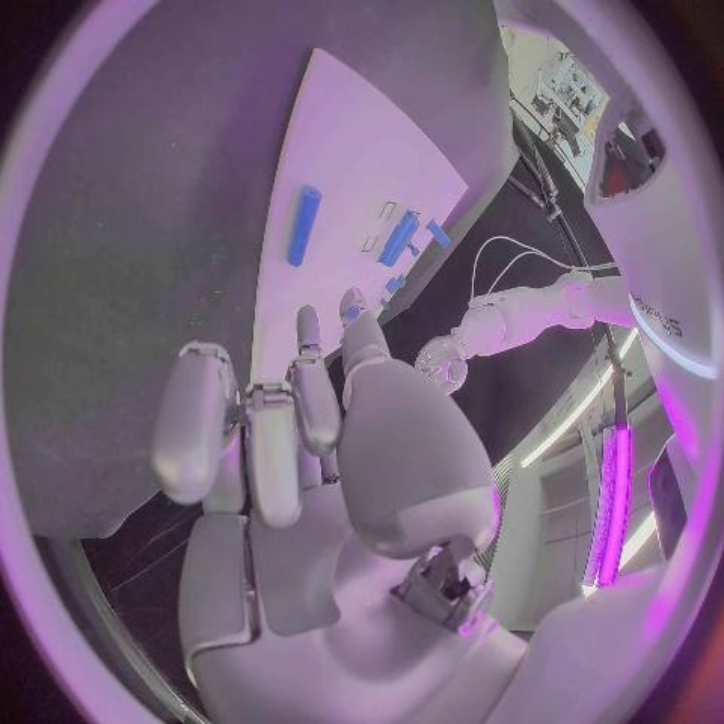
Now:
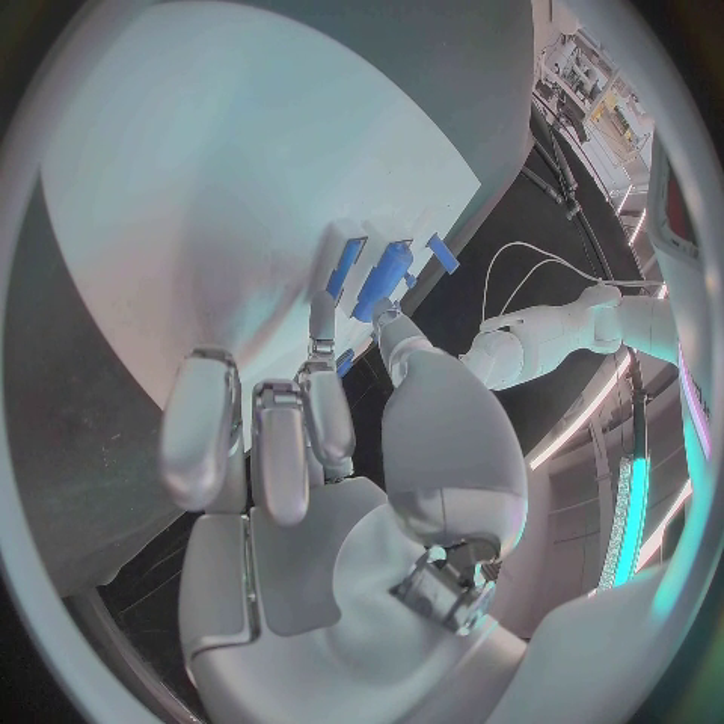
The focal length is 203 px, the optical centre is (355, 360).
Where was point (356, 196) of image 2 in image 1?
[392, 180]
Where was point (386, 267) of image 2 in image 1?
[403, 229]
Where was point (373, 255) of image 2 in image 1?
[398, 216]
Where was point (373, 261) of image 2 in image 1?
[397, 221]
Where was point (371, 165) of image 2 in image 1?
[401, 164]
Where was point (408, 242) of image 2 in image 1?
[416, 214]
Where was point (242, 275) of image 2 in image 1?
[336, 203]
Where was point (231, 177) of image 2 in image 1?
[352, 151]
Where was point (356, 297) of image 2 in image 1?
[383, 246]
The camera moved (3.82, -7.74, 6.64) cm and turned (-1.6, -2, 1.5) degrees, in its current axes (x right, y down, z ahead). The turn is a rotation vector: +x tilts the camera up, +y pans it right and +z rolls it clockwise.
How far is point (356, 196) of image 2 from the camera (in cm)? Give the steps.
Match in image 1: (392, 180)
Lens distortion: too large to triangulate
Estimated depth: about 9.9 cm
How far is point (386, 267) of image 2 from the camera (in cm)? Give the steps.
Match in image 1: (403, 229)
Lens distortion: too large to triangulate
Estimated depth: about 13.6 cm
